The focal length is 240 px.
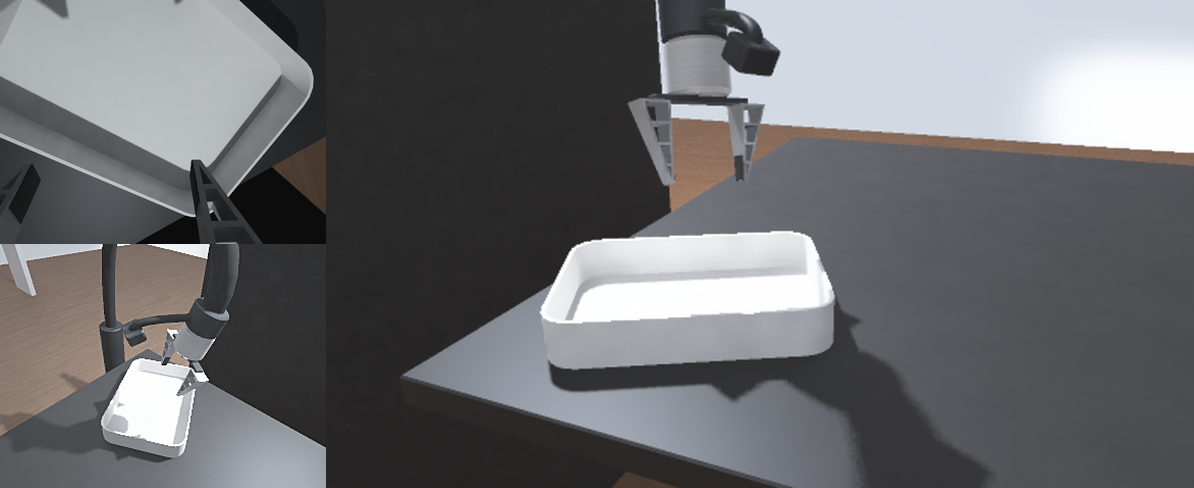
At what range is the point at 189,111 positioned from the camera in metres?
0.256

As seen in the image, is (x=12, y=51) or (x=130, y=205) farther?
(x=130, y=205)

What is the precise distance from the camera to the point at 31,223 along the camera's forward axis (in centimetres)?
27.4

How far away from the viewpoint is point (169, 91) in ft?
0.799

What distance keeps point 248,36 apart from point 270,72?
4.9 centimetres

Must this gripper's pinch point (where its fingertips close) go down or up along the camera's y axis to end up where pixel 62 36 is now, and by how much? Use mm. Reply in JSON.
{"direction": "up", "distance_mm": 100}

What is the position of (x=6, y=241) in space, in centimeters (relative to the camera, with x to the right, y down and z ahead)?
(-6.7, 5.1, 10.3)

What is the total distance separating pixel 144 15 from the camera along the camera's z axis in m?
0.213

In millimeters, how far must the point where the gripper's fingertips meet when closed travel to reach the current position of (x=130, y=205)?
178

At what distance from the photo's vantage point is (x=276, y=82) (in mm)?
263

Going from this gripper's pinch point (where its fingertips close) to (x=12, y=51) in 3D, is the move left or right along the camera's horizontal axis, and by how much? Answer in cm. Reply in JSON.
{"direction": "left", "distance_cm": 10.2}

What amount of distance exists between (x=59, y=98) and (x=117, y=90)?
0.055 metres

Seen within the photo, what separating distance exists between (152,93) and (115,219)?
16.4 cm

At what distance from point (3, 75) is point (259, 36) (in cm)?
23.1

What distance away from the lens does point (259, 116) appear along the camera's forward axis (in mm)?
270

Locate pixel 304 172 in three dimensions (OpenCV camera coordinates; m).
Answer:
(0.827, 0.297, 1.403)

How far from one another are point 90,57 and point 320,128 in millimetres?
286

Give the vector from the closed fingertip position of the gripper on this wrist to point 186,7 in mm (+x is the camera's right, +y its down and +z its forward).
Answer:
(47, -130, 88)

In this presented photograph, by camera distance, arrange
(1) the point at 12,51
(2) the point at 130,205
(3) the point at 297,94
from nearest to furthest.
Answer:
(1) the point at 12,51 < (3) the point at 297,94 < (2) the point at 130,205

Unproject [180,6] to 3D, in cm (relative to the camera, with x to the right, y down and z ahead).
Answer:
(1.5, -10.4, 21.6)

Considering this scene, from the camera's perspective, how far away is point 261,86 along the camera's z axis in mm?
261

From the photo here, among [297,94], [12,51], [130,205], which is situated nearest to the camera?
[12,51]

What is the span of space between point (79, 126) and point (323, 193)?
1.726m

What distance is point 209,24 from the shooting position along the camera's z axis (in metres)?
0.227

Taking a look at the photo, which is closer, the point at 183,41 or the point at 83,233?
the point at 183,41

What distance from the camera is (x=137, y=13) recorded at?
8.32 inches

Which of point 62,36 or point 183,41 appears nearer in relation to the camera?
point 62,36
